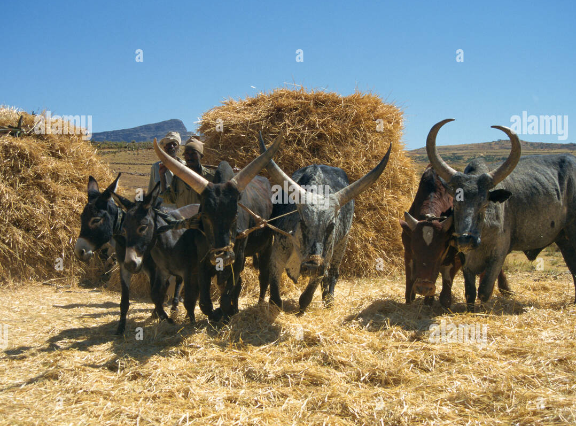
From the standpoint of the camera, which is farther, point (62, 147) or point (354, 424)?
point (62, 147)

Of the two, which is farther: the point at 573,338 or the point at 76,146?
the point at 76,146

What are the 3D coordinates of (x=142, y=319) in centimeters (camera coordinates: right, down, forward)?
(-197, 145, 619)

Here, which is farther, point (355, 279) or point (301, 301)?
point (355, 279)

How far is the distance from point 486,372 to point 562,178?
3854 mm

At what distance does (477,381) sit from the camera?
3743 mm

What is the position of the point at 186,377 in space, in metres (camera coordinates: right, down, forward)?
(-0.90, 1.45, 4.01)

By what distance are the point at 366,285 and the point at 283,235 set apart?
9.59ft

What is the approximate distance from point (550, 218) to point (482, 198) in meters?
1.63

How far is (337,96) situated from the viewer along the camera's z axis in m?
8.80

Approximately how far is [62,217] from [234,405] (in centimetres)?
690

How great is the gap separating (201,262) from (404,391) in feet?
8.55

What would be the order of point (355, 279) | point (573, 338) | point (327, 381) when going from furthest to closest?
point (355, 279)
point (573, 338)
point (327, 381)

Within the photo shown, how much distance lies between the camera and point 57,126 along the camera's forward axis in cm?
995

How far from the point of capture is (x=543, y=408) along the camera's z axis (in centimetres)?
327

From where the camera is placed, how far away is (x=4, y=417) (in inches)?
131

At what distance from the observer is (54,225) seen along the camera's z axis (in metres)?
8.80

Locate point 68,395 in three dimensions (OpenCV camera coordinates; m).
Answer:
(-1.79, 1.49, 3.72)

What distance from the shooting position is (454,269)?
5984 mm

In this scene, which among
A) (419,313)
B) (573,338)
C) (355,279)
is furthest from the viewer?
(355,279)

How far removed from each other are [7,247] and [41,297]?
1.33 metres

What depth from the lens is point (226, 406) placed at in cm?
349

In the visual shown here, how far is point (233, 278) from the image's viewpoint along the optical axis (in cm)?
536
